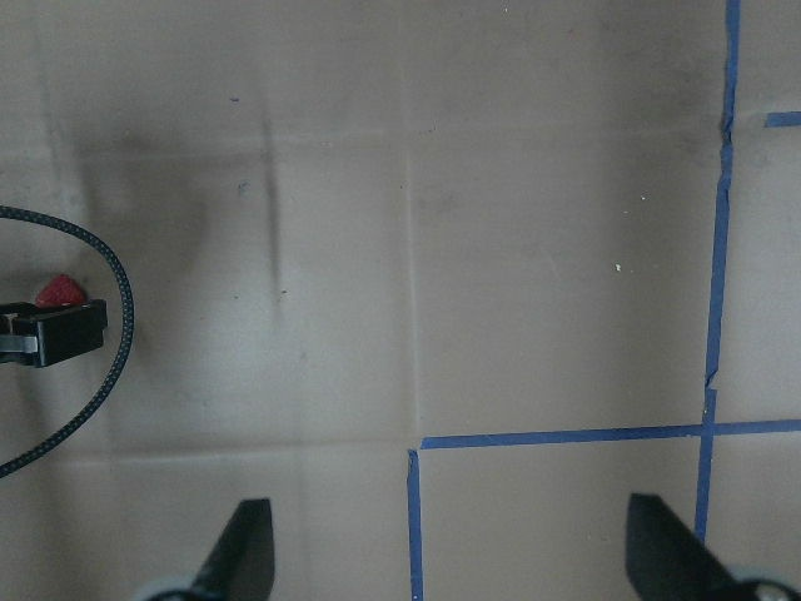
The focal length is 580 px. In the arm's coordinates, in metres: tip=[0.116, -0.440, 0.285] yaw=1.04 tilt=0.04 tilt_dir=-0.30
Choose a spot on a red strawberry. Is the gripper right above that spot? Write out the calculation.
Red strawberry: at (63, 291)
Going straight down, the gripper lands at: (419, 329)
Gap right in the image ≈ -0.255 m
Gap up in the image ≈ 0.036 m
Image right, in the arm's axes = (cos(yaw), sin(yaw)) = (cos(1.04), sin(1.04)) = (0.506, 0.862)
Image up, in the arm's axes = (-sin(yaw), cos(yaw)) = (-0.862, 0.506)
Move = gap right × image right + gap up × image up = -0.255 × (0.506, 0.862) + 0.036 × (-0.862, 0.506) = (-0.160, -0.202) m
Target = tip + move = (0.116, -0.440) + (-0.160, -0.202) = (-0.044, -0.642) m
Distance to move = √((-0.160)² + (-0.202)²) = 0.258 m
Lined up (within 0.02 m)? 0.258 ≥ 0.02, so no
